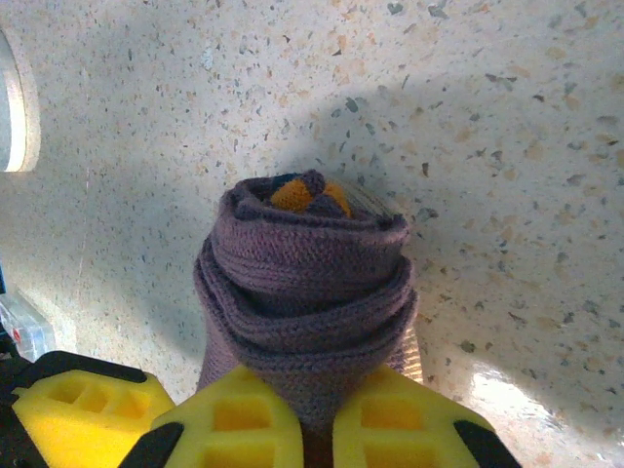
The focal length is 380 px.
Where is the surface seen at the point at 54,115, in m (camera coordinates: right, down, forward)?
(-0.182, -0.086, 0.266)

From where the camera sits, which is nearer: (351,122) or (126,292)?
(351,122)

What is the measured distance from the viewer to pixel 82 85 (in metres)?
0.227

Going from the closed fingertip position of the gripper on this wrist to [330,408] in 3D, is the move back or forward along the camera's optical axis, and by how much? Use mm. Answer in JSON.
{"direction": "back", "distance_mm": 24}

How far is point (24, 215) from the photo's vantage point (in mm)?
361

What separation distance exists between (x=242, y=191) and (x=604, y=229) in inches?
3.13

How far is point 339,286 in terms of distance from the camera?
73 millimetres

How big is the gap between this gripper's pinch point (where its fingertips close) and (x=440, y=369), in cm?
3.7

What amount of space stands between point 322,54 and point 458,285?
7.8cm

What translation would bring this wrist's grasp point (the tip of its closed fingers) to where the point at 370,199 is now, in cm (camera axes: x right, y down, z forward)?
(1.5, -4.6, 1.7)

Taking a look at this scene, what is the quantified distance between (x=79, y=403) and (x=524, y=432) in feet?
0.442

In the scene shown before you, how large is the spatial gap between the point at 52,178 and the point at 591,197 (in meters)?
0.337

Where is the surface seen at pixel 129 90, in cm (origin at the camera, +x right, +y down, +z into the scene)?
(-9.4, -7.5, 19.2)

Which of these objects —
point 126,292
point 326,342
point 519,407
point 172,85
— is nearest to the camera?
point 326,342

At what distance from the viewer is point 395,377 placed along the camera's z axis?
78mm

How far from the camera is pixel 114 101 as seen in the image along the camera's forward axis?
0.204 m

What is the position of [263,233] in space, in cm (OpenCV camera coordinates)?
(-0.9, -0.1, 7.3)

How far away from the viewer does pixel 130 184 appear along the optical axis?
20.8cm

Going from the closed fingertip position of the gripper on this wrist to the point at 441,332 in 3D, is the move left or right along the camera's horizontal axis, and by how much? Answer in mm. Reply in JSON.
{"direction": "right", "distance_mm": 34}

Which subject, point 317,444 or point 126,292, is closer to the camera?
point 317,444

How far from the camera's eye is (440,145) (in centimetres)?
9.7

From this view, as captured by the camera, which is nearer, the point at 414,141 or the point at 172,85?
the point at 414,141

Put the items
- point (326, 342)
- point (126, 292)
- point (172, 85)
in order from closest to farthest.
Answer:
1. point (326, 342)
2. point (172, 85)
3. point (126, 292)

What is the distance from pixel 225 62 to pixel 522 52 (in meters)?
0.102

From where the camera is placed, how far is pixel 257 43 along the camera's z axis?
0.131 m

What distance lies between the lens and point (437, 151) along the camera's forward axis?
0.097 meters

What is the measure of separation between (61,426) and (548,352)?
143 millimetres
